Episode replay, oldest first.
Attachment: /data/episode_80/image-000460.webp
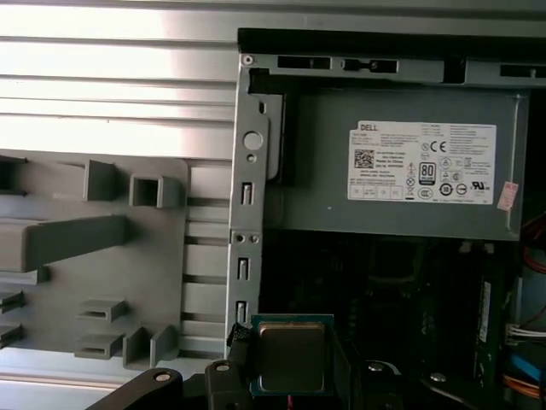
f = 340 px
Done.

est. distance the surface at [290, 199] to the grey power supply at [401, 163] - 6.3 cm.
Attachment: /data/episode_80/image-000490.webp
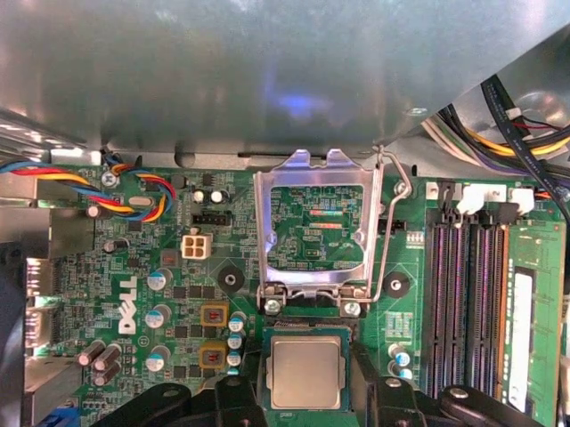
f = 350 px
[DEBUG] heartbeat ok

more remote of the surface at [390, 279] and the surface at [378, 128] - The surface at [390, 279].
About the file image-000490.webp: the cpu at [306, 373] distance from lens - 14.7 cm.
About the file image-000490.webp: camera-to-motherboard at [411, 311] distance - 16.1 cm.
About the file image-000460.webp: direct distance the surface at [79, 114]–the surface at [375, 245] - 32.8 cm.
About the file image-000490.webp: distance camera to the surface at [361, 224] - 14.4 cm.
